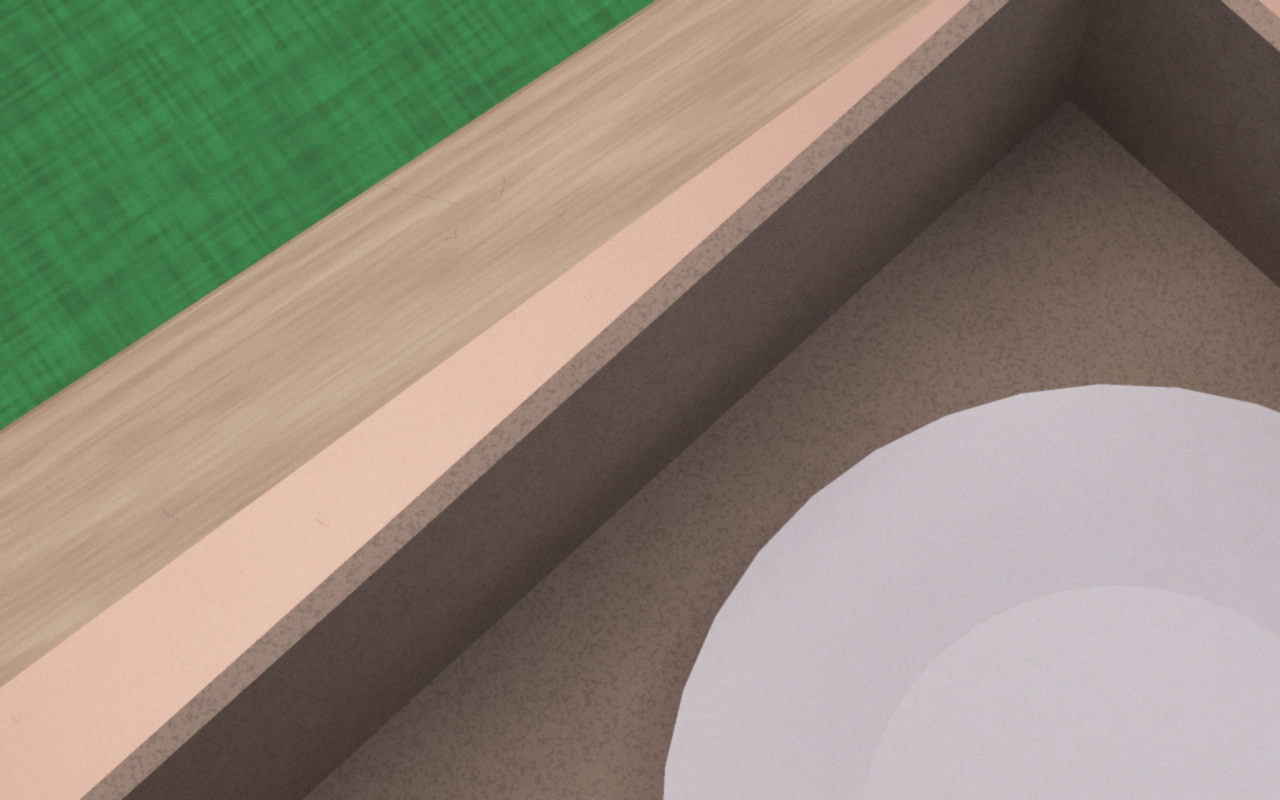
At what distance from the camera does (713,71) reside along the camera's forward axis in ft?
3.15

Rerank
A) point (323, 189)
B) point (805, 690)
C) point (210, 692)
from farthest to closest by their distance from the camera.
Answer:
1. point (323, 189)
2. point (805, 690)
3. point (210, 692)

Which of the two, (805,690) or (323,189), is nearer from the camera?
(805,690)

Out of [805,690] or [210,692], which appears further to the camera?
[805,690]

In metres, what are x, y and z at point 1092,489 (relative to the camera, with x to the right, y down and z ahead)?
(0.125, 0.025, 0.897)

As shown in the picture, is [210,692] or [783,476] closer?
[210,692]

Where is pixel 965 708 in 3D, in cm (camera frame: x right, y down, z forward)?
(8.9, 8.4, 88.5)

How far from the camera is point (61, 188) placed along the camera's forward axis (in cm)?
166.5

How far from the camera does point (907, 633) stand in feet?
2.92

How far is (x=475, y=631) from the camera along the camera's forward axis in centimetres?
89.2

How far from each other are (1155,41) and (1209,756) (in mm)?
194

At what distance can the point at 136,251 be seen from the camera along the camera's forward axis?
165.2 centimetres

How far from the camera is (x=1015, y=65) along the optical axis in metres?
0.88

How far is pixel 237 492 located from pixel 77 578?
0.167 feet

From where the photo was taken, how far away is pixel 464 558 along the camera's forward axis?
2.733 ft

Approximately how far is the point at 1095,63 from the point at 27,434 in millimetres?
322

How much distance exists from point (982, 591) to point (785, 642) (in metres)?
0.06

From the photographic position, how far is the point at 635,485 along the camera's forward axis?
2.970 feet

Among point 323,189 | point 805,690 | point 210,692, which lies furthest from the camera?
point 323,189

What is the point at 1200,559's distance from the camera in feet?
2.94

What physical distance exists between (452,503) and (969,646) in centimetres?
17.4

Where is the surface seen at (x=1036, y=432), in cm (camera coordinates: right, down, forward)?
(11.0, 0.9, 89.7)

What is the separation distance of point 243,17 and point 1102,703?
92.1 cm
